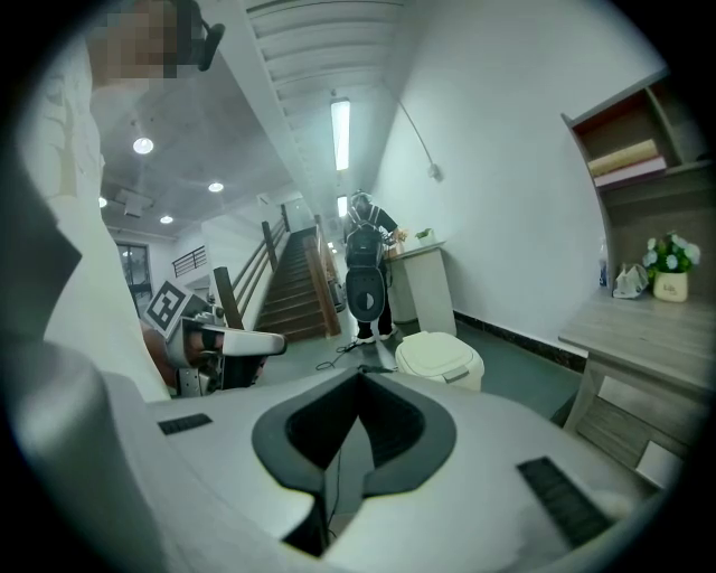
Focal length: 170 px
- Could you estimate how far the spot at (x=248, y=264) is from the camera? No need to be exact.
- Somewhere near 2.8 m.
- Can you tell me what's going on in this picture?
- A fisheye view past a gripper shows an indoor space where someone with a large backpack-like device stands by a small counter, with a staircase, a pale lidded bin and a desk with flowers nearby, and part of another person close on the left.
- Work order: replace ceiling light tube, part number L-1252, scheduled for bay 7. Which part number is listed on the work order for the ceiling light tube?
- The part number listed is L-1252.
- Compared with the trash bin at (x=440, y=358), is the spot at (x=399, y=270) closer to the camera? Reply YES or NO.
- NO.
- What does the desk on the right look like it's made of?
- It seems to be made of wood or a wood-look laminate with a greyish grain.
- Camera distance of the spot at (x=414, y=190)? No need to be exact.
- Maybe 1.6 m.
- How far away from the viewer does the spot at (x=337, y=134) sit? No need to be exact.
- Close to 1.6 m.
